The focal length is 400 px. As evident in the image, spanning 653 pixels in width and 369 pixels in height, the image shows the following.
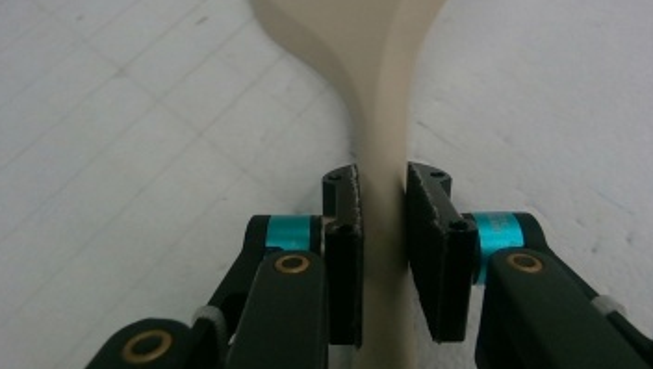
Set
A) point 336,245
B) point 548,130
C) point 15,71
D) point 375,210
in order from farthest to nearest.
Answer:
point 15,71
point 548,130
point 375,210
point 336,245

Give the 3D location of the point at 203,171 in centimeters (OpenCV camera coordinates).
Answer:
(-3.6, -0.4, 11.9)

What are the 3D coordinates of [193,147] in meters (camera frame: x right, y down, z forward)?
(-0.039, -0.011, 0.122)

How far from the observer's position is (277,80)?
0.423 feet

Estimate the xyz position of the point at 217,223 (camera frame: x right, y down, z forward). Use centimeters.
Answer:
(-3.0, 1.1, 11.2)

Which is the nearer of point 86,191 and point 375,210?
point 375,210

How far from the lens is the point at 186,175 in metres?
0.118

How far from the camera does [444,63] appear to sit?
0.419 feet

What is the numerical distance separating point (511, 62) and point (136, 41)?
0.125 m

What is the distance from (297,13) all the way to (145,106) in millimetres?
56

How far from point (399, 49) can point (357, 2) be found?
0.058 ft

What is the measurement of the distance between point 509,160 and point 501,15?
5.4 cm

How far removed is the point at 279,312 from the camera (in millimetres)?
53

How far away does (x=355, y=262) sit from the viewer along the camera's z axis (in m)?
0.069

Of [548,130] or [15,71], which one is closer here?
[548,130]

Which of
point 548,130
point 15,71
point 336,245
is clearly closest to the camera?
point 336,245

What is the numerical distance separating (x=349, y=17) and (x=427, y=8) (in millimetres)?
24

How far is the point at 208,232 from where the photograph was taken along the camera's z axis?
0.366 ft

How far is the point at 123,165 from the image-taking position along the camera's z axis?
0.121 m

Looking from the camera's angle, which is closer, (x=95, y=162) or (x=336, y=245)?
(x=336, y=245)

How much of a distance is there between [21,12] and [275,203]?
12.1 centimetres

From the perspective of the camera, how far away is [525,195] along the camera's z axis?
0.110 metres

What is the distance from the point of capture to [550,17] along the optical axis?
13.2 cm
